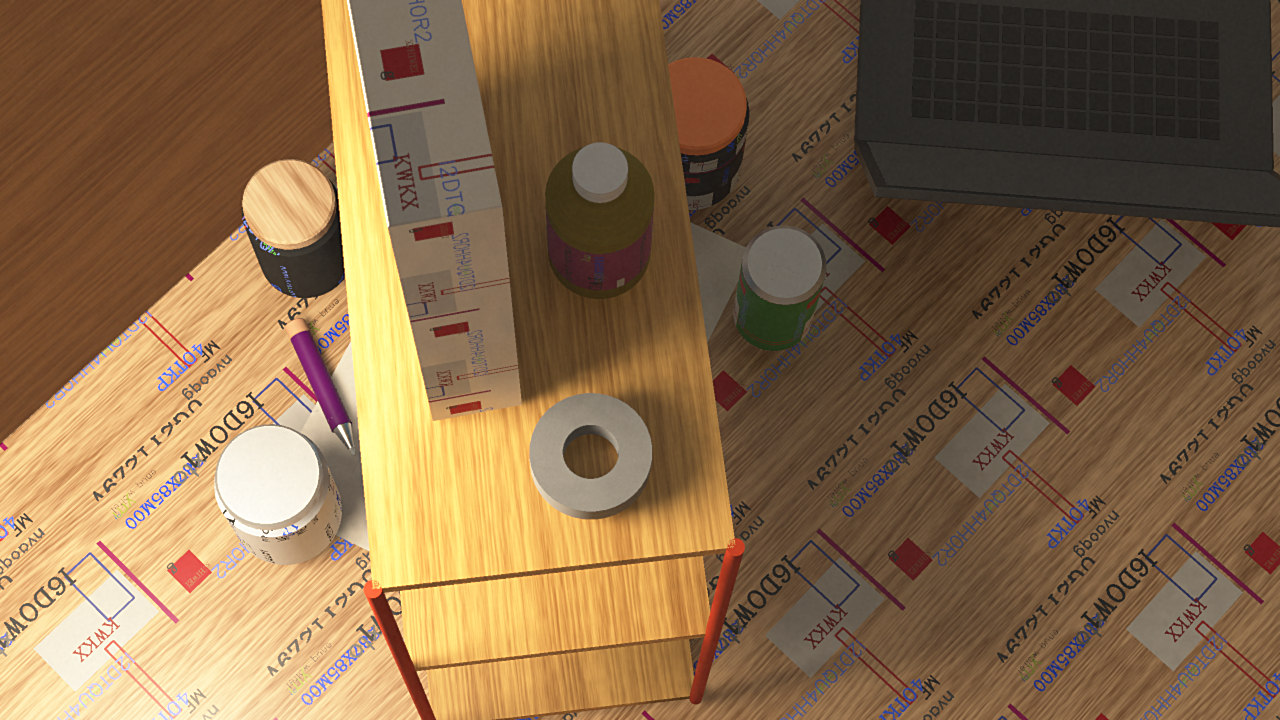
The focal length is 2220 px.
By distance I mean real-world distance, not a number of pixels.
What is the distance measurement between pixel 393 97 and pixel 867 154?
85.3cm

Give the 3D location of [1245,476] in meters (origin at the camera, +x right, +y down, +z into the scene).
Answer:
(0.493, 0.095, 1.809)

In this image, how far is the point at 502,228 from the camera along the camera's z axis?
1.023m

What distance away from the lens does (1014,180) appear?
5.708 ft

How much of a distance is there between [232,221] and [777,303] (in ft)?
3.823

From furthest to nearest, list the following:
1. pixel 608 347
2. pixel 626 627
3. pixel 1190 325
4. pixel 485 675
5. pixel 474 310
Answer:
pixel 1190 325
pixel 485 675
pixel 626 627
pixel 608 347
pixel 474 310

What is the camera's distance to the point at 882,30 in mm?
1915

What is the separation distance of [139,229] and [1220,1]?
4.478ft

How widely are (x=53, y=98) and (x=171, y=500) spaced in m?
1.123

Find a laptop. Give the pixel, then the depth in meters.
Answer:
[1071,106], 1.895 meters

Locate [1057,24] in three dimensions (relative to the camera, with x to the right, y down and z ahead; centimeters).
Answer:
(36.1, -29.0, 191.9)

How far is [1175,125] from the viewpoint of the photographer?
1893 millimetres

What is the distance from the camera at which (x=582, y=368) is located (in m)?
1.294

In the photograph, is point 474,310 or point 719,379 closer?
point 474,310

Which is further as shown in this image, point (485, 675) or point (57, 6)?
point (57, 6)

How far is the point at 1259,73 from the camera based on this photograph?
1.910m

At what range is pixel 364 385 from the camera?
1288mm

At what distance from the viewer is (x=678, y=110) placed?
5.784ft
